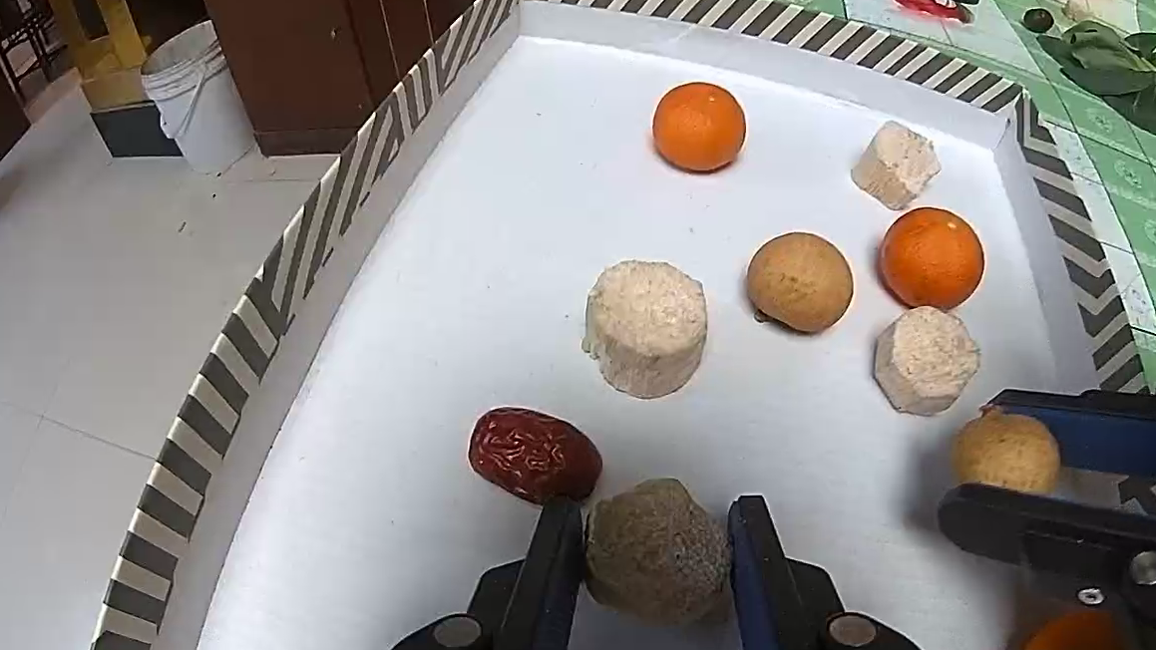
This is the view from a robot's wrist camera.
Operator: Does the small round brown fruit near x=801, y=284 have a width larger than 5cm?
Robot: No
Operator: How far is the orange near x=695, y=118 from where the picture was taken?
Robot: 18.2cm
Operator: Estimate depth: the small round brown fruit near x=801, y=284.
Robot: 15.1cm
